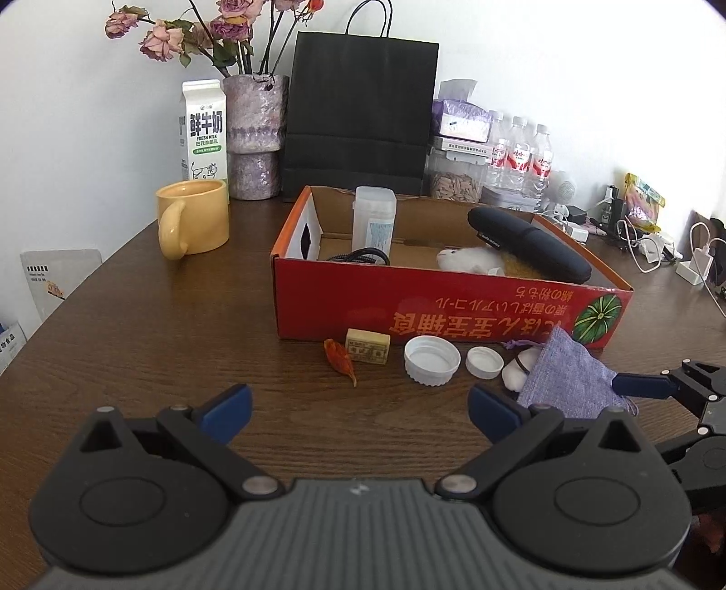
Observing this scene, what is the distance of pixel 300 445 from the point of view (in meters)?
0.184

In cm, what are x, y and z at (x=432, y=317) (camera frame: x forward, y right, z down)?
(25.4, 5.4, 1.1)

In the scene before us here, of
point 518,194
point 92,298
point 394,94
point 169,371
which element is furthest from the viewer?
point 518,194

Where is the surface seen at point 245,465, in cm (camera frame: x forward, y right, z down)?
(6.4, -2.5, 3.5)

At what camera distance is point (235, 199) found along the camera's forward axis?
0.605 m

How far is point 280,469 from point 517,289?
0.208 meters

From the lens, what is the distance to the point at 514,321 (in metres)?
0.259

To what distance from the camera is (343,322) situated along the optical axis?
0.833ft

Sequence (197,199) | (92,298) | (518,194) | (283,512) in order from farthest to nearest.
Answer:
(518,194), (197,199), (92,298), (283,512)

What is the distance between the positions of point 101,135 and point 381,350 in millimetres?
849

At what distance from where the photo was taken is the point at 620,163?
0.671 m

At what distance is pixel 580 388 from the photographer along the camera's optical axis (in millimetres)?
212

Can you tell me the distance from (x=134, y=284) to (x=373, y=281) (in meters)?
0.273

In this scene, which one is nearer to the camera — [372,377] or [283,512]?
[283,512]

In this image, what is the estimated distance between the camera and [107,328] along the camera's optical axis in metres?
0.248

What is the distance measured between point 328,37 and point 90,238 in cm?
78.9

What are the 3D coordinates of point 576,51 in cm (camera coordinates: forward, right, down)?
(52.1, 52.5, -61.1)

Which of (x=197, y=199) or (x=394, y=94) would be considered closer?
(x=197, y=199)

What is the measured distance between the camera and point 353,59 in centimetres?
48.3

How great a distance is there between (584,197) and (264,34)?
2.815 ft

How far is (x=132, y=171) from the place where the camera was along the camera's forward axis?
0.633 meters

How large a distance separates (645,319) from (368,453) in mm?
444

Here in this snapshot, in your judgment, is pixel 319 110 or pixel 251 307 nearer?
pixel 251 307
